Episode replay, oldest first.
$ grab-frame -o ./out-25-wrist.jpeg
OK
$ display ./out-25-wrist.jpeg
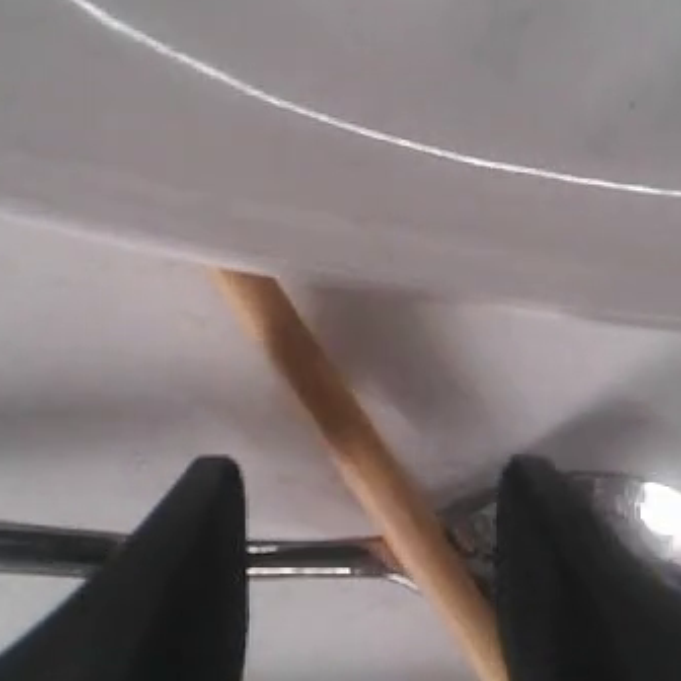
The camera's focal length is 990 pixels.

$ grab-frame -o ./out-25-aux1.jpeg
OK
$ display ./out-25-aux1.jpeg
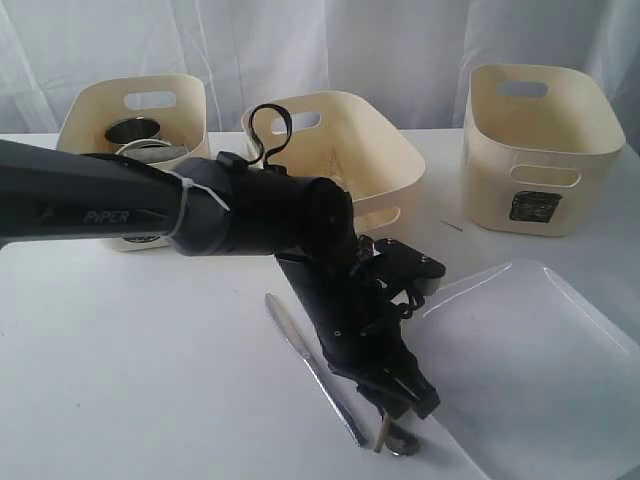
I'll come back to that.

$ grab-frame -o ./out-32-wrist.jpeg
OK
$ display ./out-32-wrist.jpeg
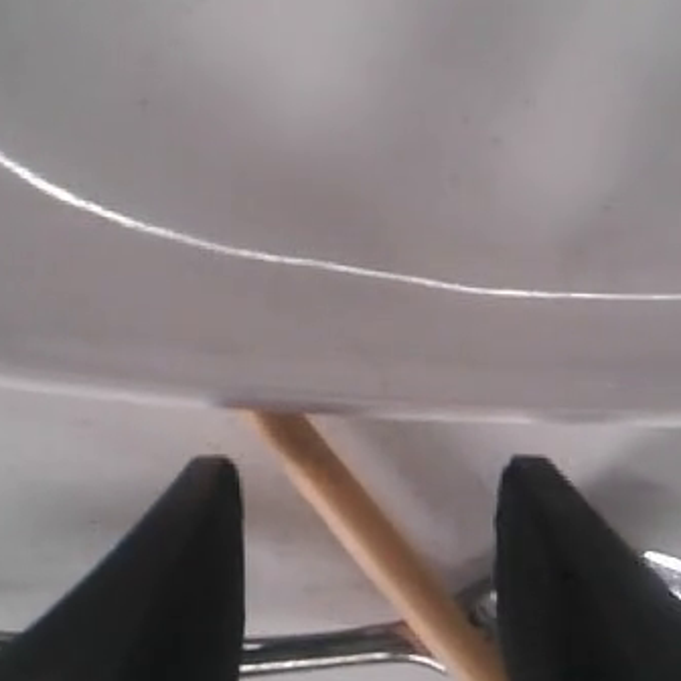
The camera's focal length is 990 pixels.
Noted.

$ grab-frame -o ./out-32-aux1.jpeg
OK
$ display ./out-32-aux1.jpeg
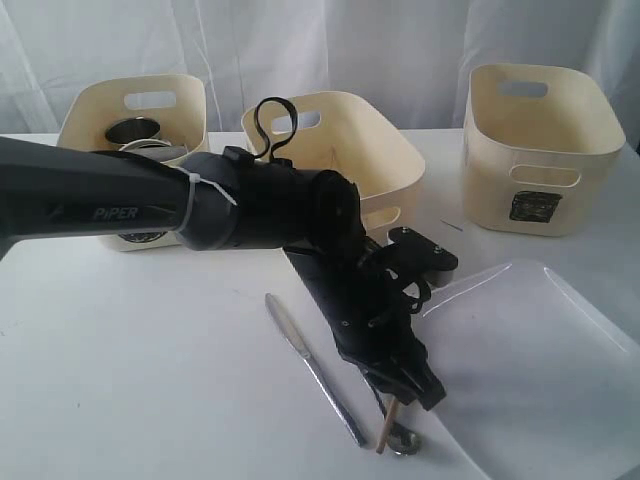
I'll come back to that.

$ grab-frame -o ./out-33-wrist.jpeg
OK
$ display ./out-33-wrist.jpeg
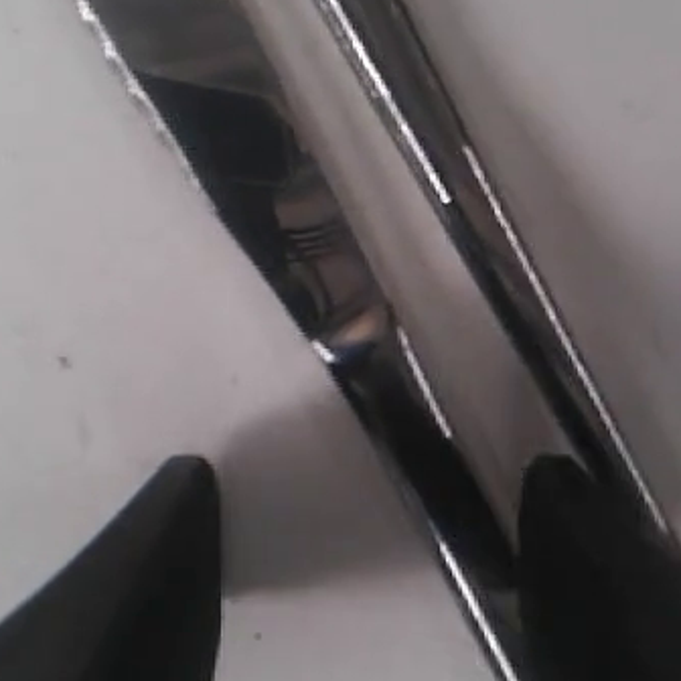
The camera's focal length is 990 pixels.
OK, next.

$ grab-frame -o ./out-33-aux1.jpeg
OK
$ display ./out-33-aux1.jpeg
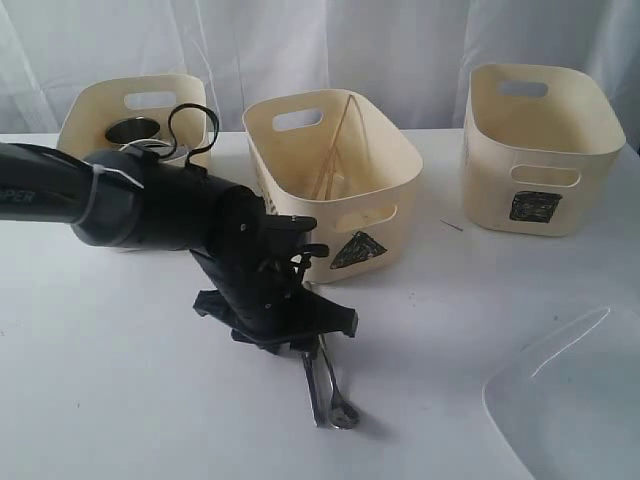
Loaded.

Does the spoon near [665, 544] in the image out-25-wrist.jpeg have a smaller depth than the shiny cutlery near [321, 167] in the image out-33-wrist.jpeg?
nope
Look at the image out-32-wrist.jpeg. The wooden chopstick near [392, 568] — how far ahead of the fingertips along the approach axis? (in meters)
roughly 0.019 m
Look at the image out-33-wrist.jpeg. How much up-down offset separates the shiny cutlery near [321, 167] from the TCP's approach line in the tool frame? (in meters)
up by 0.040 m
